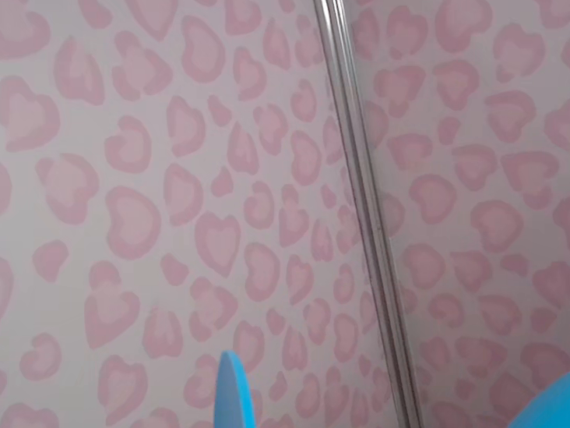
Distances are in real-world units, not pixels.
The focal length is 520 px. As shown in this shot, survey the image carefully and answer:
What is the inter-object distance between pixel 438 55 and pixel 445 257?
0.275m

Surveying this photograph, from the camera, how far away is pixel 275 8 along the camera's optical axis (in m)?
0.756

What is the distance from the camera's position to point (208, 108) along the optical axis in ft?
2.141

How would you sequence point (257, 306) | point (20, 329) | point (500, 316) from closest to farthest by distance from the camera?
1. point (20, 329)
2. point (257, 306)
3. point (500, 316)

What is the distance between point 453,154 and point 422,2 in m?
0.197

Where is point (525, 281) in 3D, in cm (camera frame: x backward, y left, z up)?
(-75.5, -34.1, -9.2)

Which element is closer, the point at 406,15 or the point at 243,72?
the point at 243,72

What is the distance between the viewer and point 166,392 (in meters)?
0.558

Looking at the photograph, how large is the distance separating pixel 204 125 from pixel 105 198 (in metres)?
0.161

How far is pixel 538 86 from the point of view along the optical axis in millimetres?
695

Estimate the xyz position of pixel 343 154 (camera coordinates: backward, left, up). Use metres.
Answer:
(-0.843, -0.089, 0.083)

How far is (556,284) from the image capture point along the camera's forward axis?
731 mm

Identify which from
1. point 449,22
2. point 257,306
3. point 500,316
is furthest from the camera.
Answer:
point 500,316

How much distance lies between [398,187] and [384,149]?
60mm

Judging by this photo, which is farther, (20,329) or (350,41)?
(350,41)

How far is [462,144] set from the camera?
0.767 meters

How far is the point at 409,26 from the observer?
2.535 ft

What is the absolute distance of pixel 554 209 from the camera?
713mm

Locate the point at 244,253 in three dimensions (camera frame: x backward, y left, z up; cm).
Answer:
(-66.9, 5.5, -5.0)

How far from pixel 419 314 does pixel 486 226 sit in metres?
0.182

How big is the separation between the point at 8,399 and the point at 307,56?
579mm

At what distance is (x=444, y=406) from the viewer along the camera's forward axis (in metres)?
0.881

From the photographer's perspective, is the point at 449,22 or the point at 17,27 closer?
the point at 17,27
